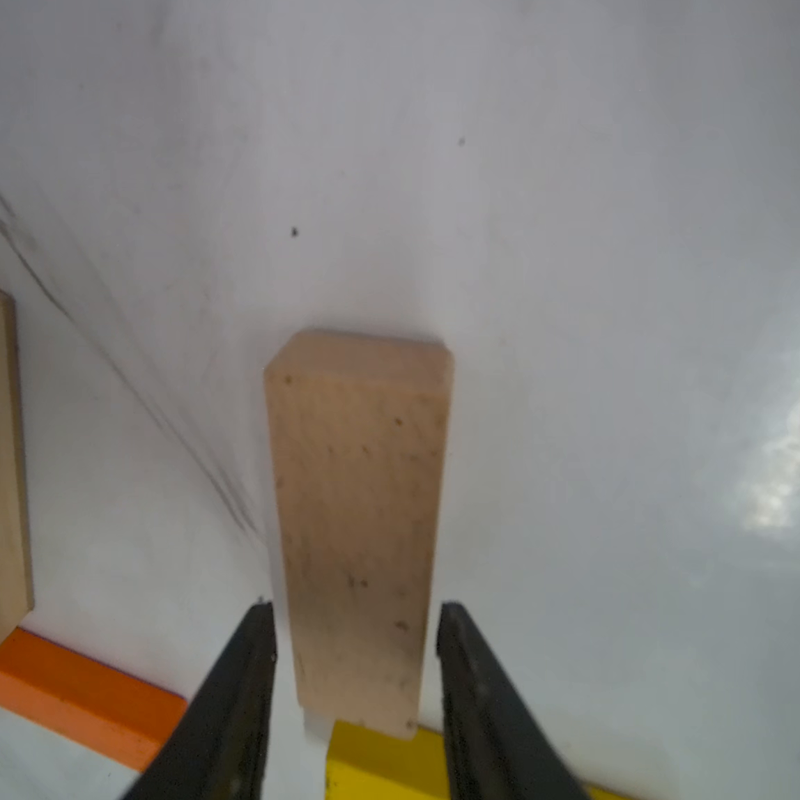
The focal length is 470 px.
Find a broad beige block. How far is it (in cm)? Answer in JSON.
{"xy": [355, 393], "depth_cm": 6.9}
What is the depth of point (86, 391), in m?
0.111
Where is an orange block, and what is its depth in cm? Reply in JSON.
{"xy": [118, 715], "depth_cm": 15.6}
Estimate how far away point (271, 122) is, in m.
0.073
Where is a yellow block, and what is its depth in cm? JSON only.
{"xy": [378, 771], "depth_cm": 12.1}
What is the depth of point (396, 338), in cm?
8.2
